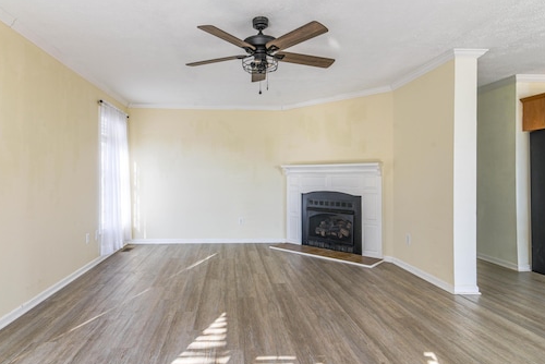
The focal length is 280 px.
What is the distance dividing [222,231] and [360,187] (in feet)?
8.34

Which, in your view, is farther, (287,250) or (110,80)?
(287,250)

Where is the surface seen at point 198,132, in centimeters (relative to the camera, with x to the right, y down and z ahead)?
(-140, -93, 517)

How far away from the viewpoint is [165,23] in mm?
2312

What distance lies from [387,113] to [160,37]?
11.0 ft

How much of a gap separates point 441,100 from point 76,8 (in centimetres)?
370

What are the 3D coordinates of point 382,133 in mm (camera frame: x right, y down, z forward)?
(1644, -750, 4503)

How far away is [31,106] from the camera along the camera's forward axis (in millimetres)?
2456

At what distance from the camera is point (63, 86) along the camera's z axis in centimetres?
298

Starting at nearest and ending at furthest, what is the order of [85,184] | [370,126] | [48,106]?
[48,106] < [85,184] < [370,126]

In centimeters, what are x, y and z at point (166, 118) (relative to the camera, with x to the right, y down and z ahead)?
(-199, -119, 506)

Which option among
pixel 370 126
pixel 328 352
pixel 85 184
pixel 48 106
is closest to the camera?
pixel 328 352

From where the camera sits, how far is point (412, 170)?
3.95 metres

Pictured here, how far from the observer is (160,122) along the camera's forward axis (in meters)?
5.05

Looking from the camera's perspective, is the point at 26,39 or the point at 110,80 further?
the point at 110,80

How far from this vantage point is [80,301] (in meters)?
2.67

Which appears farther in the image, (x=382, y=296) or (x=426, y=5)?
(x=382, y=296)

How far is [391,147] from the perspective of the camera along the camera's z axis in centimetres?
444

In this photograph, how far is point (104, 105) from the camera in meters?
3.88

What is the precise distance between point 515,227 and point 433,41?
286cm

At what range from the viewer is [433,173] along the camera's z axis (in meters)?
3.54

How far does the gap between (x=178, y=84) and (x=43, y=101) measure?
1.70 metres

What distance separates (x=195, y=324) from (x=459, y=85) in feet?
11.6
